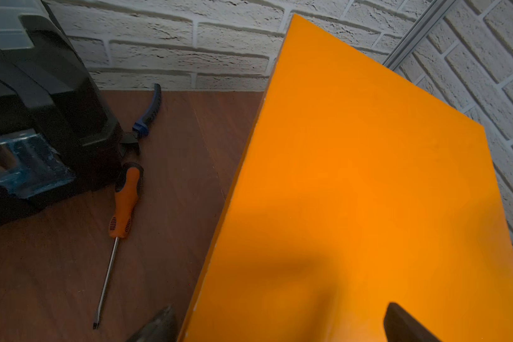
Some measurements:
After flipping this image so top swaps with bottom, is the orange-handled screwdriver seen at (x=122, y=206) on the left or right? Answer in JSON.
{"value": "left"}

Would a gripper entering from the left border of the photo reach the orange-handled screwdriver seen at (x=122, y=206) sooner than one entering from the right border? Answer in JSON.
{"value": "yes"}

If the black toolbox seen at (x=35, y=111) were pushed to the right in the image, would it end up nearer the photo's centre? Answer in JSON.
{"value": "yes"}

